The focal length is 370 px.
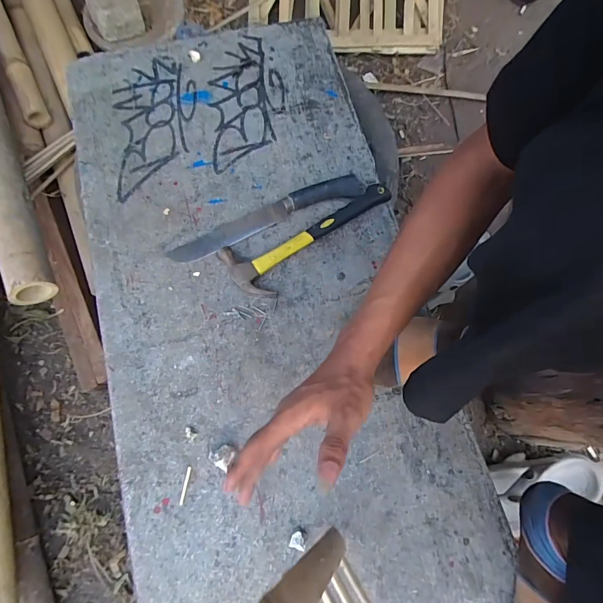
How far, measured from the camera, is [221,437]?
0.479m

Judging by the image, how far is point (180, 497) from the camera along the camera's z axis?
46.1cm

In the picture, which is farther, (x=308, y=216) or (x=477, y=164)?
(x=308, y=216)

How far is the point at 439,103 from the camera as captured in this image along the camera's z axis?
0.969 meters

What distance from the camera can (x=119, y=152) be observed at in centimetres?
57.7

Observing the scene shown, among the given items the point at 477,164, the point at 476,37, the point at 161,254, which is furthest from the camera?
the point at 476,37

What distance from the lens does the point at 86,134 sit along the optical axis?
58.3cm

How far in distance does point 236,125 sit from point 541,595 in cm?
74.2

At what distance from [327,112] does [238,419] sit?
0.498m

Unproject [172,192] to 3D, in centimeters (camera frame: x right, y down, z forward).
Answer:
(-19.4, -16.5, 56.3)

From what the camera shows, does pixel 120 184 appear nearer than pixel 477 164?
No

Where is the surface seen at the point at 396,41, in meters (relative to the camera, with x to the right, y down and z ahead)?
(0.247, -0.675, 0.975)

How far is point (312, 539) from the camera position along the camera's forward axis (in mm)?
454

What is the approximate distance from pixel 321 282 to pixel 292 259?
0.054 m

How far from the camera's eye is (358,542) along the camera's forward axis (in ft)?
1.502

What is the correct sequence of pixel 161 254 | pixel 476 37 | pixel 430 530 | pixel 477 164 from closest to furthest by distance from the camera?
pixel 477 164 → pixel 430 530 → pixel 161 254 → pixel 476 37

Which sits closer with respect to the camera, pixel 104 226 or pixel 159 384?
pixel 159 384

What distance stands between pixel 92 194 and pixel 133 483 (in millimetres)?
406

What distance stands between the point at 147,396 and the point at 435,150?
2.821 ft

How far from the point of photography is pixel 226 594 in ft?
1.423

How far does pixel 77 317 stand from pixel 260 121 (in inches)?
20.09

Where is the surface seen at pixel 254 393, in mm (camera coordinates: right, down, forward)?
(-62, 122, 498)

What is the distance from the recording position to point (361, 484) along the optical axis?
0.474 meters
